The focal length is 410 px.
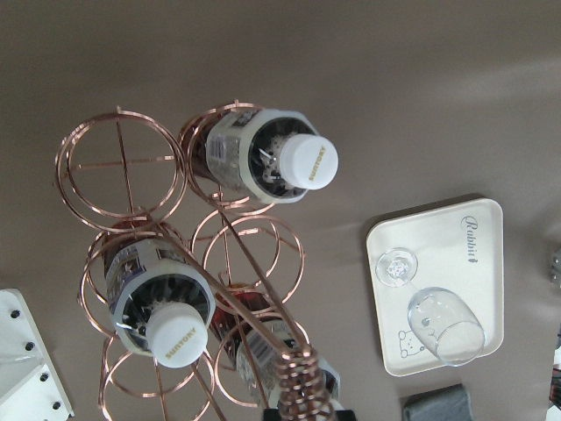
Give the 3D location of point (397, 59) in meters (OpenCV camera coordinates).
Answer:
(0.157, -0.207, 0.550)

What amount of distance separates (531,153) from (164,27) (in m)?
0.553

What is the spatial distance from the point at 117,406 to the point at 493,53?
79.2cm

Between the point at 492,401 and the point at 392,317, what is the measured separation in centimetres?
29.4

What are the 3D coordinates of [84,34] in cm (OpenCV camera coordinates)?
(-24.1, -21.8, 49.8)

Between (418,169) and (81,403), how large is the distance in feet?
2.136

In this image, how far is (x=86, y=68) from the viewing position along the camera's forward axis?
510mm

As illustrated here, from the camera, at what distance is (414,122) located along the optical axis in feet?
1.907

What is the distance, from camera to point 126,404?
67.6 centimetres

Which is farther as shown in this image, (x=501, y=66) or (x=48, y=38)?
(x=501, y=66)

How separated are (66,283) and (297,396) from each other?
1.535 ft

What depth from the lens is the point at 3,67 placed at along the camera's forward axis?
0.498m

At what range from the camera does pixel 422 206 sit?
62.1 cm

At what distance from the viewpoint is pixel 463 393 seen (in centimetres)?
74.6

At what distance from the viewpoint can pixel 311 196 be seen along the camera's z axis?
0.600 meters

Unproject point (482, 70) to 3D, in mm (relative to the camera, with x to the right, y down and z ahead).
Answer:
(282, -199, 569)

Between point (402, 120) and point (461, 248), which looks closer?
point (402, 120)

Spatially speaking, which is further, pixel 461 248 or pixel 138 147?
pixel 461 248

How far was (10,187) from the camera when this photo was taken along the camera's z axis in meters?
0.543

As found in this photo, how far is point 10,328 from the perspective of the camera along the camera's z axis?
0.566 meters

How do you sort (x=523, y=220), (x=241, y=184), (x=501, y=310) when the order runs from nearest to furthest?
(x=241, y=184), (x=523, y=220), (x=501, y=310)

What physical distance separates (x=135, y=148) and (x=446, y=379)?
2.150 ft

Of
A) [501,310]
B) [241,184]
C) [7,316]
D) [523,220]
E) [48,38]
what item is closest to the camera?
[241,184]
